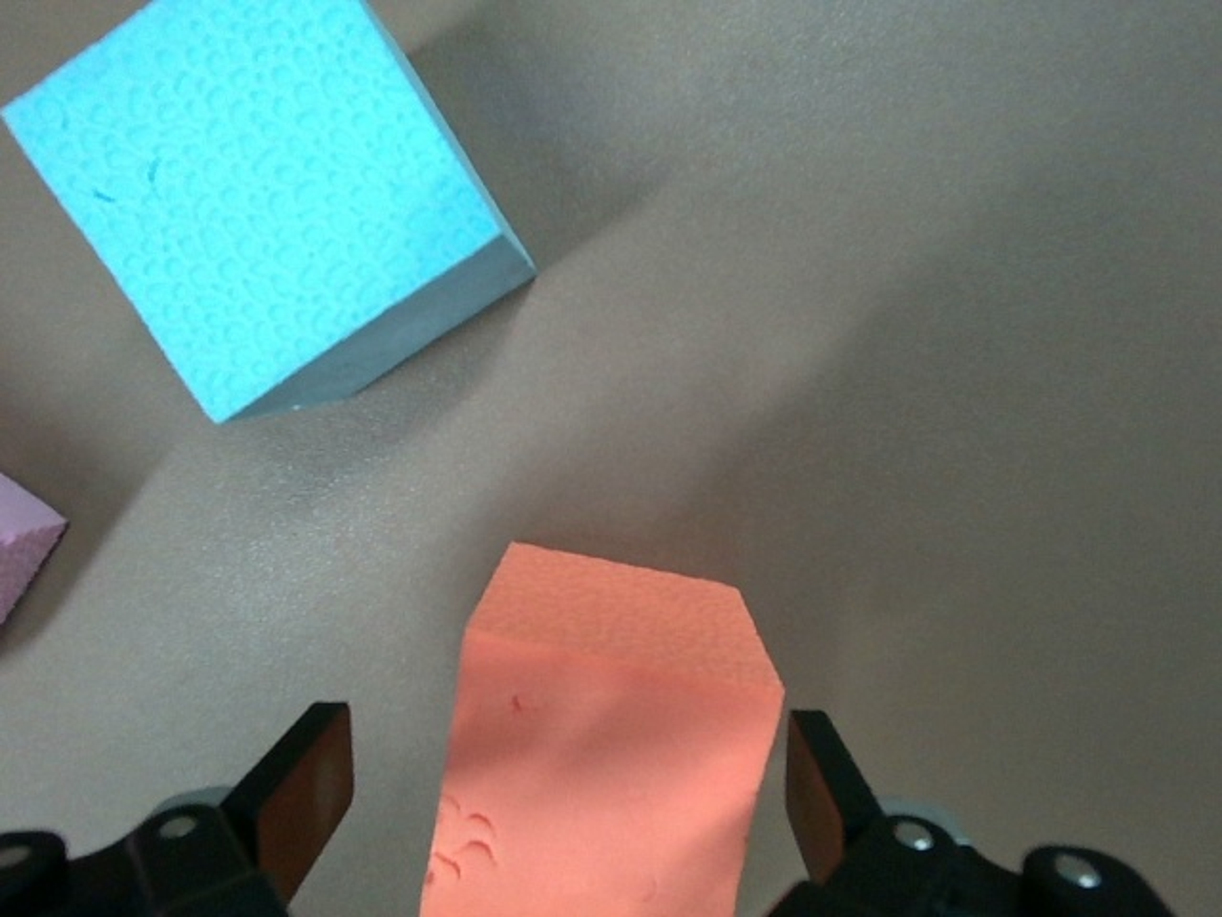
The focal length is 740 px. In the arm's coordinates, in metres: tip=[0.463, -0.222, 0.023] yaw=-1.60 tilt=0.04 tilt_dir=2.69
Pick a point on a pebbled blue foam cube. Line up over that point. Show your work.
Pebbled blue foam cube: at (252, 157)
Where the gripper would land: (570, 746)
Error right in the image ≈ -0.044 m
Error up in the image ≈ 0.118 m
Image right, in the arm's axes = (cos(yaw), sin(yaw)) = (cos(-1.60), sin(-1.60)) = (-0.029, -1.000)
Image up, in the arm's axes = (-sin(yaw), cos(yaw)) = (1.000, -0.029)
Move = error right · image right + error up · image up = -0.044 · (-0.029, -1.000) + 0.118 · (1.000, -0.029) = (0.119, 0.041) m
Target = tip + move = (0.463, -0.222) + (0.119, 0.041) = (0.582, -0.181) m
Length of the move = √(0.119² + 0.041²) = 0.126 m
Lined up to begin with (within 0.02 m)? 0.126 ≥ 0.02, so no
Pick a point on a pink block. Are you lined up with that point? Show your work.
Pink block: at (31, 526)
Where the gripper would land: (570, 746)
Error right in the image ≈ -0.131 m
Error up in the image ≈ 0.049 m
Image right, in the arm's axes = (cos(yaw), sin(yaw)) = (cos(-1.60), sin(-1.60)) = (-0.029, -1.000)
Image up, in the arm's axes = (-sin(yaw), cos(yaw)) = (1.000, -0.029)
Move = error right · image right + error up · image up = -0.131 · (-0.029, -1.000) + 0.049 · (1.000, -0.029) = (0.053, 0.130) m
Target = tip + move = (0.463, -0.222) + (0.053, 0.130) = (0.516, -0.092) m
Length of the move = √(0.053² + 0.130²) = 0.140 m
Lined up (within 0.02 m)? 0.140 ≥ 0.02, so no
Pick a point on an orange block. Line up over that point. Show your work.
Orange block: at (617, 707)
Where the gripper would land: (570, 746)
Error right in the image ≈ 0.011 m
Error up in the image ≈ 0.022 m
Image right, in the arm's axes = (cos(yaw), sin(yaw)) = (cos(-1.60), sin(-1.60)) = (-0.029, -1.000)
Image up, in the arm's axes = (-sin(yaw), cos(yaw)) = (1.000, -0.029)
Move = error right · image right + error up · image up = 0.011 · (-0.029, -1.000) + 0.022 · (1.000, -0.029) = (0.022, -0.012) m
Target = tip + move = (0.463, -0.222) + (0.022, -0.012) = (0.485, -0.234) m
Length of the move = √(0.022² + (-0.012)²) = 0.025 m
Lined up to begin with (within 0.02 m)? 0.025 ≥ 0.02, so no
